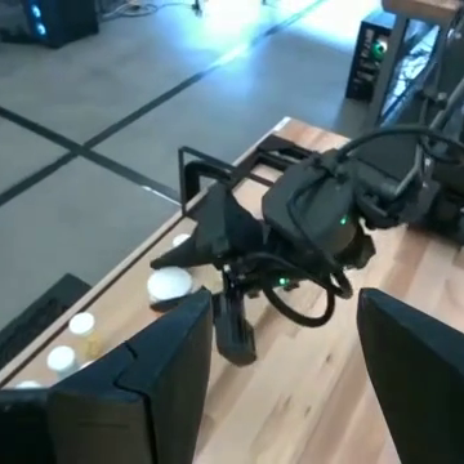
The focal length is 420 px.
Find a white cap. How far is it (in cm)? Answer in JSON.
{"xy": [169, 282], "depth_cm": 43.5}
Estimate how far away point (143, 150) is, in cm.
226.6
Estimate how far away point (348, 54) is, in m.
3.229
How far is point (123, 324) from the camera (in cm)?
53.4
